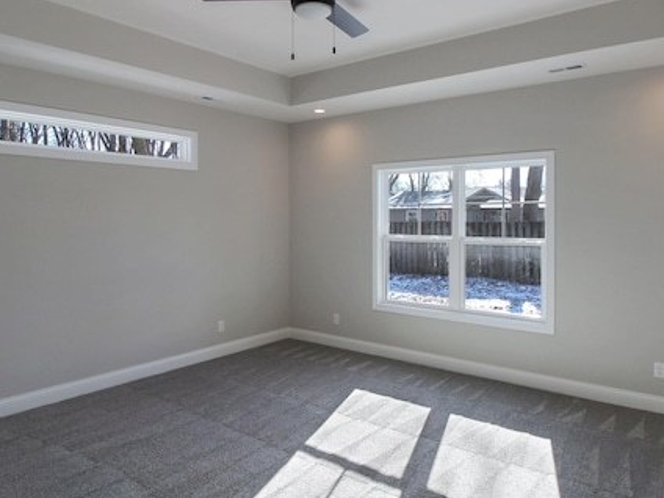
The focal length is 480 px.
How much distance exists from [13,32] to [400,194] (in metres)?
3.54

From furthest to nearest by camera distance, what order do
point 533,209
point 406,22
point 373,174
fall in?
point 373,174 → point 533,209 → point 406,22

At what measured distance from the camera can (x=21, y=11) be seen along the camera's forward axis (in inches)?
126

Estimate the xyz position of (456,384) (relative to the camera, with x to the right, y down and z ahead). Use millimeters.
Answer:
(1134, 1228, 4306)

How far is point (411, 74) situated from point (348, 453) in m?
3.07

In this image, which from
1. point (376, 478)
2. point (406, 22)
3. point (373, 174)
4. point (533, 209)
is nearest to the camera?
point (376, 478)

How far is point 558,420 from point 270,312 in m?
3.43

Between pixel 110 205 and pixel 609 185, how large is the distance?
13.9ft

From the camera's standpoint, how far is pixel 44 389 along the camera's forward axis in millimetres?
3989

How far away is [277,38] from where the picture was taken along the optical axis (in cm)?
396

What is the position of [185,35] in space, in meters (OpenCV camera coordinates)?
(-1.16, -1.70, 3.92)

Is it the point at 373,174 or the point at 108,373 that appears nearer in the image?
the point at 108,373

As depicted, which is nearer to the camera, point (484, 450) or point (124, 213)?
point (484, 450)

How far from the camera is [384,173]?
525 centimetres

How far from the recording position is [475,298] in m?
4.67

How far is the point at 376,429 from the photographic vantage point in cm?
342

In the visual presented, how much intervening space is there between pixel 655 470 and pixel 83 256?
14.7 ft

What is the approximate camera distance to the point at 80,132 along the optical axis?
167 inches

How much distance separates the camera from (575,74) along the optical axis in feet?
12.5

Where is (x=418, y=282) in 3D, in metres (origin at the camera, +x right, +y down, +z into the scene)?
(0.93, 0.36, 5.10)

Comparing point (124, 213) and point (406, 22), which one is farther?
point (124, 213)

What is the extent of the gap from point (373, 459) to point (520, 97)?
3.25 m

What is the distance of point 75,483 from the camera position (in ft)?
9.15
